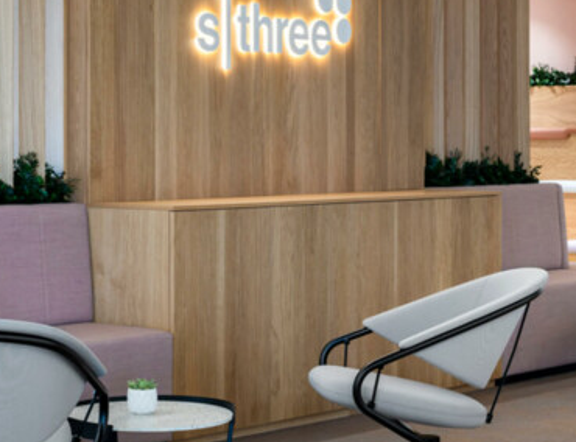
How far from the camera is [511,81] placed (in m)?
10.2

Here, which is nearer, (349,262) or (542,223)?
(349,262)

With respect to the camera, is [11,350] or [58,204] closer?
[11,350]

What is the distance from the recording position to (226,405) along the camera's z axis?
17.9ft

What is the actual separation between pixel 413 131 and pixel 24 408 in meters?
5.10

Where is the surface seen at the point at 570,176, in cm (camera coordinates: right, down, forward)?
(284, -45, 1388)

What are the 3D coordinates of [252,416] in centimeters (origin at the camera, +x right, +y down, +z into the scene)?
(-18, 99, 685)

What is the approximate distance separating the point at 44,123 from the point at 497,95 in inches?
170

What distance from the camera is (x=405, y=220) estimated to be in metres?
7.65

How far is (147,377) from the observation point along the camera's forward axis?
6.26 meters

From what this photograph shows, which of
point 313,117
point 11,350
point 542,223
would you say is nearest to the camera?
point 11,350

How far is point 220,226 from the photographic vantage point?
658 centimetres

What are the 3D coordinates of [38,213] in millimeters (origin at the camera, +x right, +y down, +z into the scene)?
(-1220, -33, 6532)

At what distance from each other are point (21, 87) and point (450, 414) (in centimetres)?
283

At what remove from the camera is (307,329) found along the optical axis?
7.08 m

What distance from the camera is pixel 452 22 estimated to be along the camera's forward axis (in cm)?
968

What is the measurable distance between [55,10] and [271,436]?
2.44m

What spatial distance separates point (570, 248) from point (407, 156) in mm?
3373

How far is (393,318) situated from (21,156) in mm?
2062

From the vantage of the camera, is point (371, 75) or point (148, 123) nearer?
point (148, 123)

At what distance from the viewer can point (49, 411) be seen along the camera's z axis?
13.7 ft

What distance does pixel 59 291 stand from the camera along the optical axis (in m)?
6.56

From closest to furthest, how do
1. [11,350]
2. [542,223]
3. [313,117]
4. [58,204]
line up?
[11,350]
[58,204]
[313,117]
[542,223]
